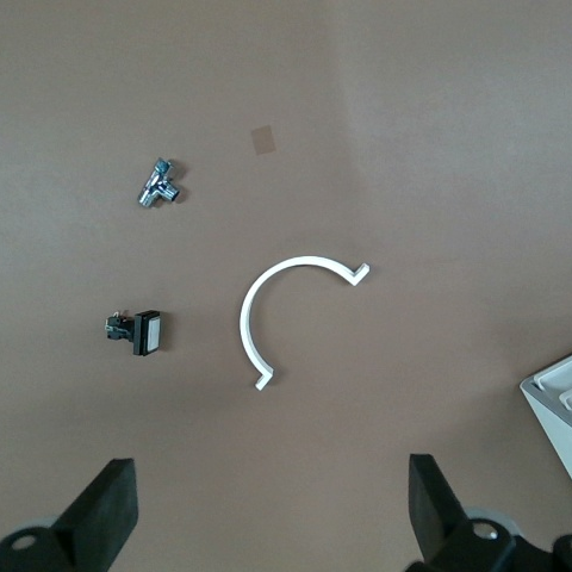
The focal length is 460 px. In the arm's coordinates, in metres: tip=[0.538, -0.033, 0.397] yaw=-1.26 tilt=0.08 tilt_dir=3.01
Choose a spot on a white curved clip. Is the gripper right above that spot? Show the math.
White curved clip: pixel (352, 277)
Going straight down, the gripper lands at: (307, 288)
Offset right in the image ≈ 0.053 m
Offset up in the image ≈ 0.015 m
Image right, in the arm's axes = (cos(yaw), sin(yaw)) = (cos(-1.26), sin(-1.26)) = (0.306, -0.952)
Image up, in the arm's axes = (-sin(yaw), cos(yaw)) = (0.952, 0.306)
Move = offset right × image right + offset up × image up = 0.053 × (0.306, -0.952) + 0.015 × (0.952, 0.306) = (0.030, -0.046) m
New position = tip + move = (0.538, -0.033) + (0.030, -0.046) = (0.568, -0.079) m
Distance to move = √(0.030² + (-0.046)²) = 0.055 m
Lined up (within 0.02 m)? 0.055 ≥ 0.02, so no
